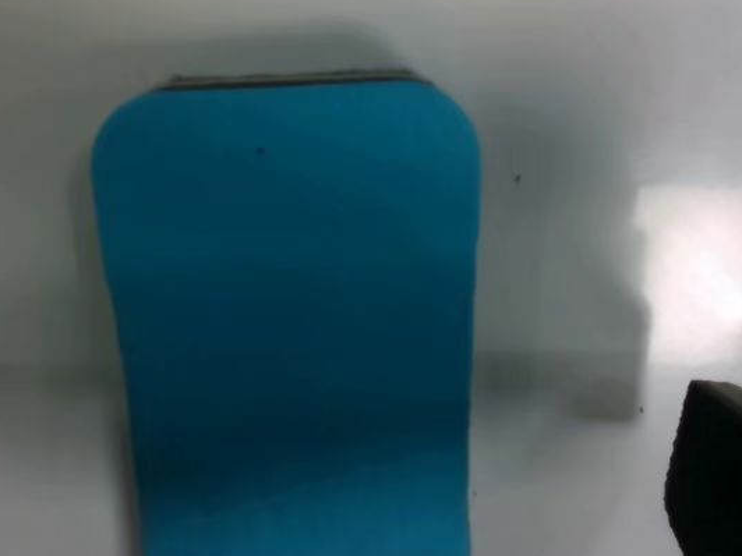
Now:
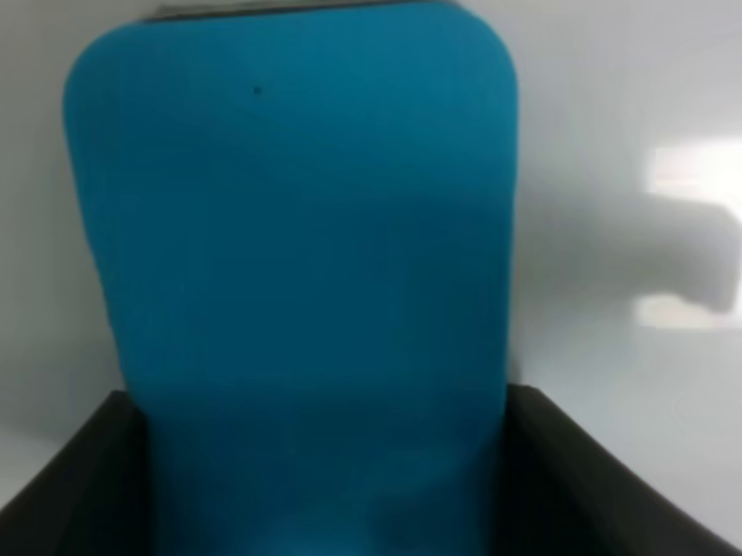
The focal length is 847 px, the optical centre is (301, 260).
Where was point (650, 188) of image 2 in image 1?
out of view
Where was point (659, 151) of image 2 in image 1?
out of view
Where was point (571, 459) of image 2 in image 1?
on the gripper
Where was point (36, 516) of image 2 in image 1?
on the gripper
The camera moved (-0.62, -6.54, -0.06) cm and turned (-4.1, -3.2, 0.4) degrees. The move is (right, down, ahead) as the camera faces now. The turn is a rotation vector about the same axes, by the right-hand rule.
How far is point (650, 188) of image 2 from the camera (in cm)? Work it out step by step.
In image 1: out of view, so can't triangulate
Depth by eye: about 11.3 cm
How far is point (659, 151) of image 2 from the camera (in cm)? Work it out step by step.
In image 1: out of view, so can't triangulate
Depth by eye: about 11.2 cm
